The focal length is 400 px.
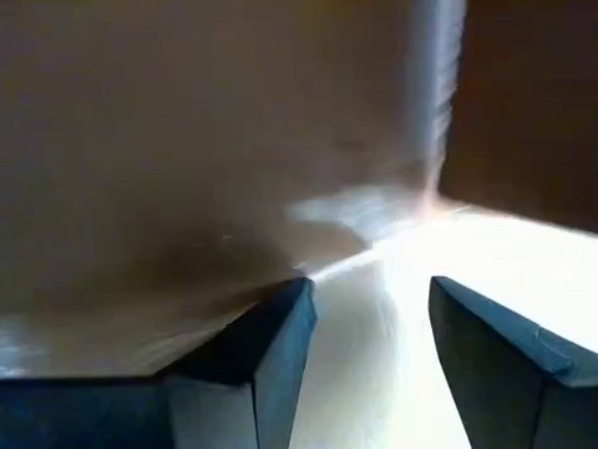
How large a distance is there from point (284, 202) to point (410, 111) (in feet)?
0.151

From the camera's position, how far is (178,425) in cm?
3.7

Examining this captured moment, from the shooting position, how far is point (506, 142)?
11.2 cm

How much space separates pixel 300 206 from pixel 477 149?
57mm

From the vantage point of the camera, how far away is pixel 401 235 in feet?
0.404

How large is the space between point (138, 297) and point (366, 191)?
0.066 metres

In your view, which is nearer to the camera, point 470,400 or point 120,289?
point 470,400

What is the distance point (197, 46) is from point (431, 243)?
0.278 feet

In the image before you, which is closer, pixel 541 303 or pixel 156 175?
pixel 156 175

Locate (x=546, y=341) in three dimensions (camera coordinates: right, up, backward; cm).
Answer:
(4.3, -2.0, -6.6)

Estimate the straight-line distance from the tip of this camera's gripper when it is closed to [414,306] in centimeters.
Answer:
1.5

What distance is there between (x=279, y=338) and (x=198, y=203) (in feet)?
0.143

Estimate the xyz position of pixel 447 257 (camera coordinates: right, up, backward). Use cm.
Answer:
(4.7, -1.0, -12.3)

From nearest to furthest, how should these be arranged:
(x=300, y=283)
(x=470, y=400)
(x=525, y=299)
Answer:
1. (x=470, y=400)
2. (x=300, y=283)
3. (x=525, y=299)

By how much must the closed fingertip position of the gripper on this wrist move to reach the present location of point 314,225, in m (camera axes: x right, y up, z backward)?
(-0.016, 0.020, -0.005)

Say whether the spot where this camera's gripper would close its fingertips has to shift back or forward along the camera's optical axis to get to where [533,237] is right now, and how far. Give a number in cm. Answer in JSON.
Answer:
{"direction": "forward", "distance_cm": 2.3}

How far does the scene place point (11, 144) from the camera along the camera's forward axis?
0.274ft

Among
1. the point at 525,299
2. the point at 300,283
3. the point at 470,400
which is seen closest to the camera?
the point at 470,400

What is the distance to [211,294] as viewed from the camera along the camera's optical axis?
108mm

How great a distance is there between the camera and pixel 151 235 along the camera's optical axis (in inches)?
3.87

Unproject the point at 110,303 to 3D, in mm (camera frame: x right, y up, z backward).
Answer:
(-44, -19, -99)

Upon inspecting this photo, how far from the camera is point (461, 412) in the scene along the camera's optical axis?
83 millimetres

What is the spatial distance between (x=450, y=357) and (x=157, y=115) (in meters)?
0.084

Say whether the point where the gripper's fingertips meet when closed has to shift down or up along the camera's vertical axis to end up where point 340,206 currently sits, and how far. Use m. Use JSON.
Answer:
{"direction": "up", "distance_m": 0.025}

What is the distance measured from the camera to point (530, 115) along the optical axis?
10.6 centimetres

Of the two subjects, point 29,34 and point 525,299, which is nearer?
point 29,34

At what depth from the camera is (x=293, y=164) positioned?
106 mm
